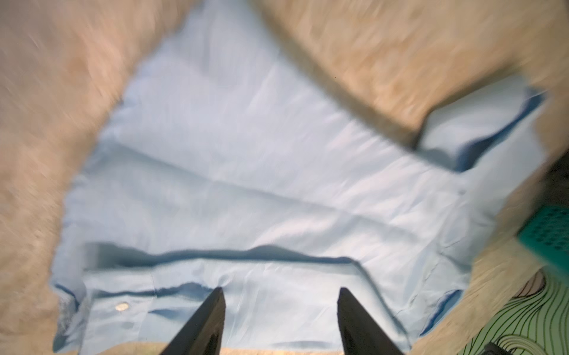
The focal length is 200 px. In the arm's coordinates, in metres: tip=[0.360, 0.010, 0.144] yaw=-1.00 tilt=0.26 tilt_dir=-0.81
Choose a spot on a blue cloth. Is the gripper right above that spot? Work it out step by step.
Blue cloth: pixel (238, 188)
Where the gripper would land: (246, 178)
Offset right in the picture ≈ -0.009 m
Offset up in the picture ≈ -0.008 m
Picture right, in the arm's axes = (cos(yaw), sin(yaw)) = (cos(-1.00), sin(-1.00)) = (0.540, -0.841)
Picture up, in the arm's axes = (-sin(yaw), cos(yaw)) = (0.841, 0.540)
Move = offset right × picture right + offset up × picture up = -0.009 × (0.540, -0.841) + (-0.008) × (0.841, 0.540) = (-0.012, 0.003) m
Target = tip + move = (0.360, 0.010) + (-0.012, 0.003) = (0.348, 0.013) m
Distance to move = √((-0.012)² + 0.003²) = 0.012 m
Lined up (within 0.02 m)? 0.012 < 0.02, so yes
